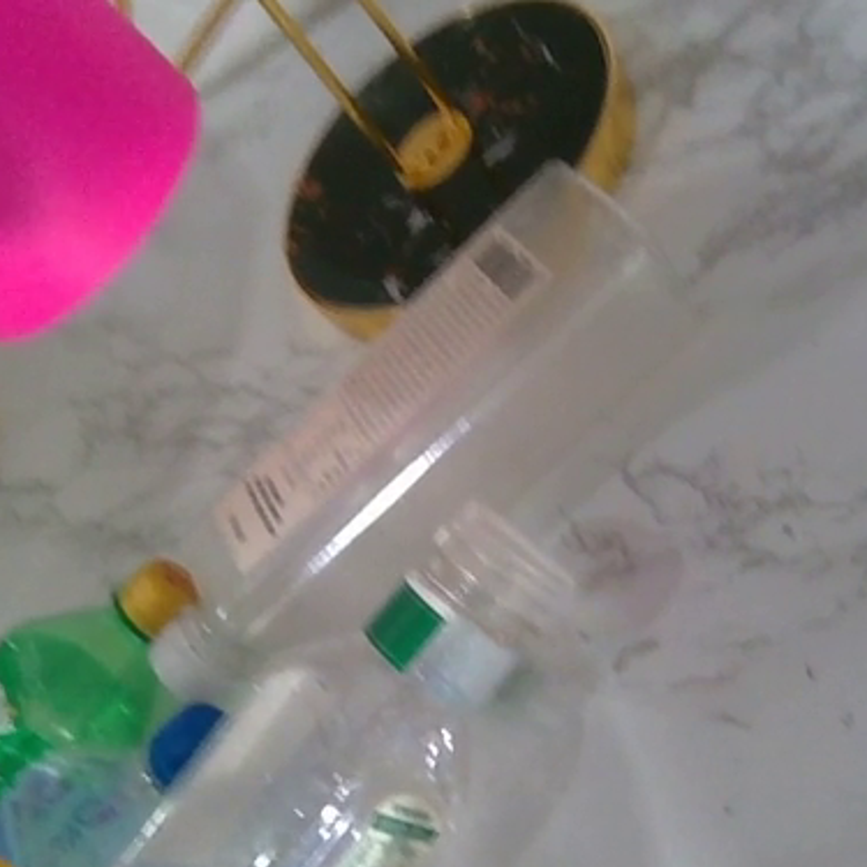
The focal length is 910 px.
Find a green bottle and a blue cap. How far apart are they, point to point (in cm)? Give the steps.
Green bottle: pixel (65, 680), depth ≈ 31.4 cm
Blue cap: pixel (183, 734), depth ≈ 28.6 cm
Offset in the image plane ≈ 5.2 cm
Depth offset = 31.4 - 28.6 = 2.8 cm
Straight-line distance = sqrt(offset in the image plane^2 + depth offset^2) = sqrt(5.2^2 + 2.8^2) = 5.9 cm
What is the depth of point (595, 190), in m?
0.257
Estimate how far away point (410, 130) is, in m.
0.371
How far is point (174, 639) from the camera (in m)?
0.298
